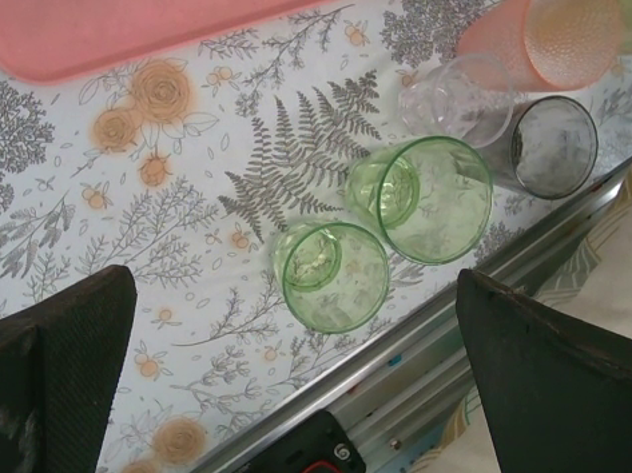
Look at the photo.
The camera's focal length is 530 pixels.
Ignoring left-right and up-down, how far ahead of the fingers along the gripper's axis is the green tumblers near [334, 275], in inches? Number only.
5.8
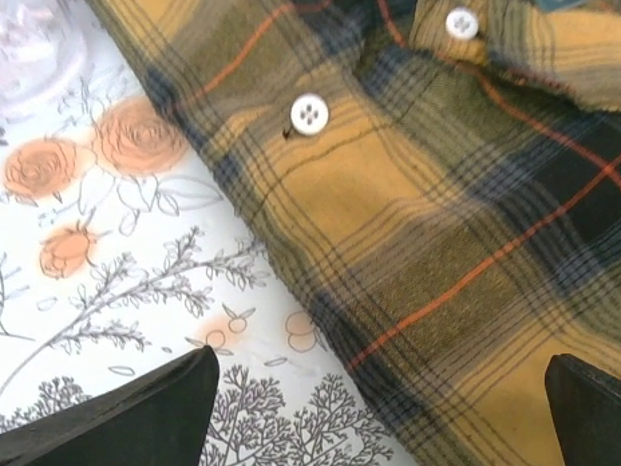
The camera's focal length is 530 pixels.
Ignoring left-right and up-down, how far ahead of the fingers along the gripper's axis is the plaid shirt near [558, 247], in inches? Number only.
1.5
